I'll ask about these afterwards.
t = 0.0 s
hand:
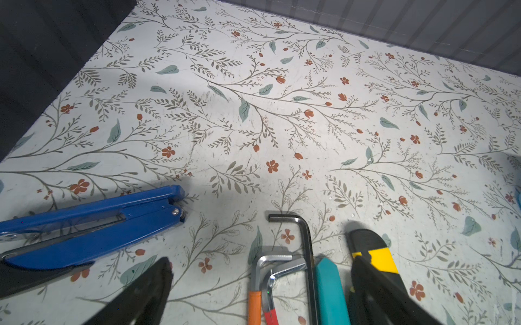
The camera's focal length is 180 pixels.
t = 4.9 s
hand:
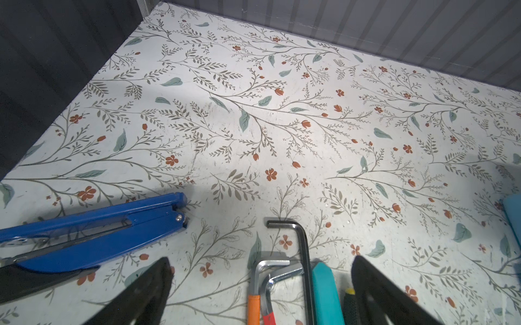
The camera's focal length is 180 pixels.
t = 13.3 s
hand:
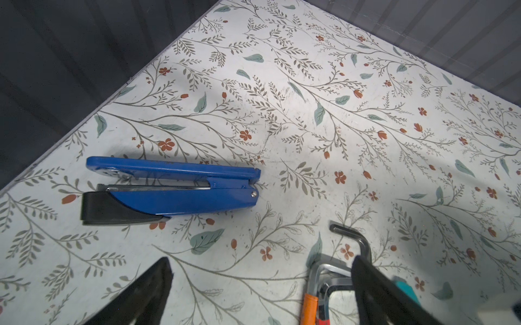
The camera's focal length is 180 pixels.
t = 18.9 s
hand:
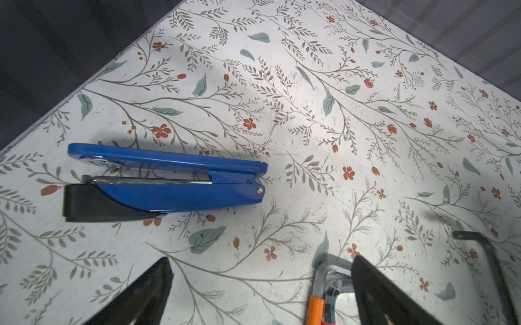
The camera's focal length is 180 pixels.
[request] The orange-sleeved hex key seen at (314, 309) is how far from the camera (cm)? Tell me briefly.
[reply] I'd estimate 15.4 centimetres.
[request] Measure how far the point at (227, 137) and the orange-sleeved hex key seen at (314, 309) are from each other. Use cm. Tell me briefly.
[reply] Just about 16.9 centimetres.
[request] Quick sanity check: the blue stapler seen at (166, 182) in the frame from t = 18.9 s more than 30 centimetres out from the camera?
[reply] no
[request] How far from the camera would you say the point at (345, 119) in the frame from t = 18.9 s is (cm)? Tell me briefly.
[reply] Depth: 24.3 centimetres.
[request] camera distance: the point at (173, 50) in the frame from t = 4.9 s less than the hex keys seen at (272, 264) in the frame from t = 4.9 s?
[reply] no
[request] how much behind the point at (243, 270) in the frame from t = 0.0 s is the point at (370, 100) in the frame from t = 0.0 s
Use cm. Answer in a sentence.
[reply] The point at (370, 100) in the frame from t = 0.0 s is 13.0 centimetres farther back.
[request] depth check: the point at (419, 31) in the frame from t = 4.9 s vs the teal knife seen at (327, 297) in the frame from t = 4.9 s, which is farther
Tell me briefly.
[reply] The point at (419, 31) in the frame from t = 4.9 s.
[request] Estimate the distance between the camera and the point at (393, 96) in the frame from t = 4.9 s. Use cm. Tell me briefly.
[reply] Approximately 35.8 centimetres.
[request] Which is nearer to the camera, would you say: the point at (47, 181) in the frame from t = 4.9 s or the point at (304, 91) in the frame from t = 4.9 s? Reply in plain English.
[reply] Should be the point at (47, 181) in the frame from t = 4.9 s.
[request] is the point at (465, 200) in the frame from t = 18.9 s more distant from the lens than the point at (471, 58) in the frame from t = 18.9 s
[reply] no
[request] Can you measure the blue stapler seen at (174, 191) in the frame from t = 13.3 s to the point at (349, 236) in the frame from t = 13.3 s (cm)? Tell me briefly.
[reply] My estimate is 18.2 centimetres.
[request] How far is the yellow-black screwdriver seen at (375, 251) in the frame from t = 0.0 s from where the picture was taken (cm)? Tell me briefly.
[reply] 18.8 centimetres from the camera.
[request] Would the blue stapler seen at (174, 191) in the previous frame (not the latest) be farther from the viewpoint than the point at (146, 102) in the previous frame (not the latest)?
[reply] no
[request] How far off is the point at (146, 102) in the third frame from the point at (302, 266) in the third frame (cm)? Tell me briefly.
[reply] Somewhere around 24.9 centimetres.
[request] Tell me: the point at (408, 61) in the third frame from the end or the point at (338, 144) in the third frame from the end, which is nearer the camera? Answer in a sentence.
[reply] The point at (338, 144) in the third frame from the end is closest.
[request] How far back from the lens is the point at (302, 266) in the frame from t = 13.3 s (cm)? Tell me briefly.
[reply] That's 18.2 centimetres.
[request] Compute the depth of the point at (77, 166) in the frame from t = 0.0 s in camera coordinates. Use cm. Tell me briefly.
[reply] About 20.1 centimetres.
